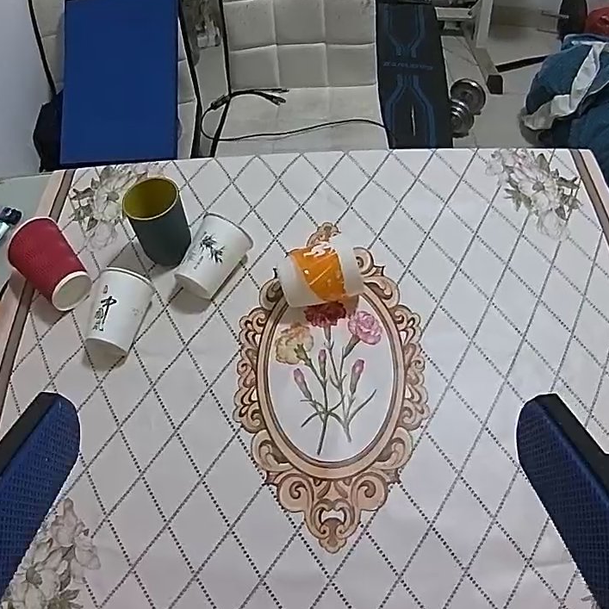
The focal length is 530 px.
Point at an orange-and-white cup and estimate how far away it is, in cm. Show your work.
Pixel: (322, 272)
Edge pixels: (282, 286), (358, 261)
Size in the image = √((358 − 282)² + (286 − 261)²) = 80 px
Actual size ≈ 9.1 cm
Depth = focal length × actual size / size in the image = 530 × 9.1 / 80 = 60.3 cm
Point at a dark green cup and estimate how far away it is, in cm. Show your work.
Pixel: (154, 210)
Edge pixels: (145, 178), (169, 266)
Size in the image = √((169 − 145)² + (266 − 178)²) = 91 px
Actual size ≈ 12.0 cm
Depth = focal length × actual size / size in the image = 530 × 12.0 / 91 = 69.9 cm
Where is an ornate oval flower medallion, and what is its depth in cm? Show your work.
Pixel: (332, 405)
Edge pixels: (255, 436), (424, 366)
Size in the image = √((424 − 255)² + (436 − 366)²) = 183 px
Actual size ≈ 20.6 cm
Depth = focal length × actual size / size in the image = 530 × 20.6 / 183 = 59.7 cm
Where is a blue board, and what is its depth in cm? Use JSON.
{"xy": [121, 35], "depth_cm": 117.6}
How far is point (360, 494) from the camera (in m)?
0.497
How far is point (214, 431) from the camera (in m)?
0.547
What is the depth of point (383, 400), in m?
0.561
